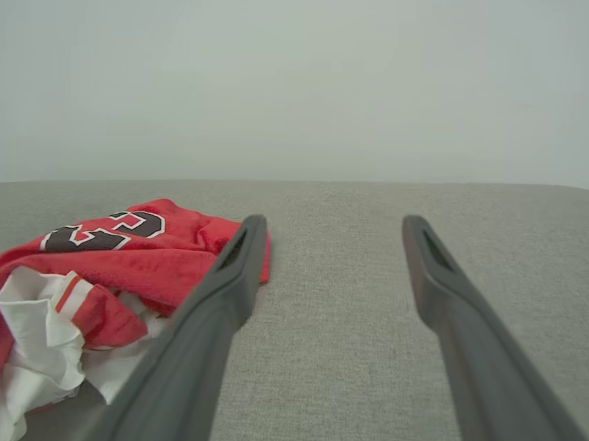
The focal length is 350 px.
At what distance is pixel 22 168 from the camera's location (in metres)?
0.791

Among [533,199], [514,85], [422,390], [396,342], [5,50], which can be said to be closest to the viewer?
[422,390]

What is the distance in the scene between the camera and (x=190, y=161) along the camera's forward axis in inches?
27.34

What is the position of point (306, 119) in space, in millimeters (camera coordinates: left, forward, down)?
(-21, 601, -180)

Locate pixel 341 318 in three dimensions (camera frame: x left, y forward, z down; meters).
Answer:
(-0.037, 0.272, 0.077)

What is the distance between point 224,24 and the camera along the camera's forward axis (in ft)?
1.772

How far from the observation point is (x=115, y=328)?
0.225 metres

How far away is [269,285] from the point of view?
310 millimetres

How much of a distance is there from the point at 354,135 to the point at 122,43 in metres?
0.425

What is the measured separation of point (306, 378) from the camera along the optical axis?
0.779ft

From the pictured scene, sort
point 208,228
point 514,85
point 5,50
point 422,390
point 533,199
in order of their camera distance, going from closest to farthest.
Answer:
point 422,390, point 208,228, point 533,199, point 514,85, point 5,50

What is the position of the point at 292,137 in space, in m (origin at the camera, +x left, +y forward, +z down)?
(0.003, 0.624, -0.152)

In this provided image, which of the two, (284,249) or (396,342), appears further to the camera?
(284,249)

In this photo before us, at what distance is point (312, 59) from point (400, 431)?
1.699 ft

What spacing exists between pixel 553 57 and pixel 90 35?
2.491 ft

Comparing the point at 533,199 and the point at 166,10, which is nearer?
the point at 533,199

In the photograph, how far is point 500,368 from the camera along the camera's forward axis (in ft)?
0.194

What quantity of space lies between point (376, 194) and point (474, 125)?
26.5 centimetres

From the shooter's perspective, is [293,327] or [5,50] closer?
[293,327]

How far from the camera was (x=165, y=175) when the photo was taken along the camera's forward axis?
2.372 ft

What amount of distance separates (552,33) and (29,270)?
2.221ft

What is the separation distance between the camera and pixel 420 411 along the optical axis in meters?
0.213

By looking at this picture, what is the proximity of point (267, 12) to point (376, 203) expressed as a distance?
0.350m
